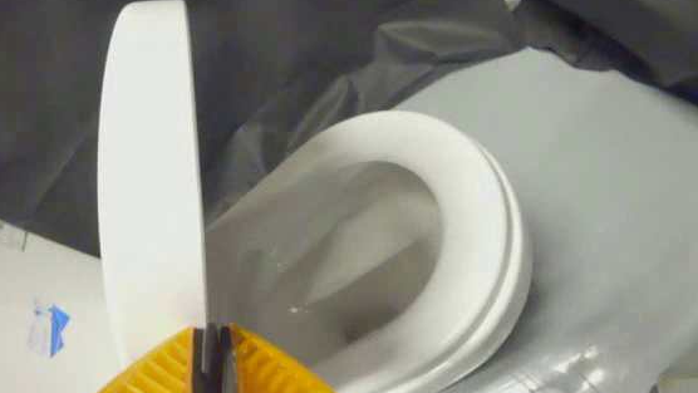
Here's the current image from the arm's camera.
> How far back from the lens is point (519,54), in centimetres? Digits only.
84.3
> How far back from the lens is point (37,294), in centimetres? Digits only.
37.8
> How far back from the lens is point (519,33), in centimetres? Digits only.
84.1
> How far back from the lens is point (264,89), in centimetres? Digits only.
100.4
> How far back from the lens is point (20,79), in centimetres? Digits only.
62.9
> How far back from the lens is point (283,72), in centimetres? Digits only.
99.3
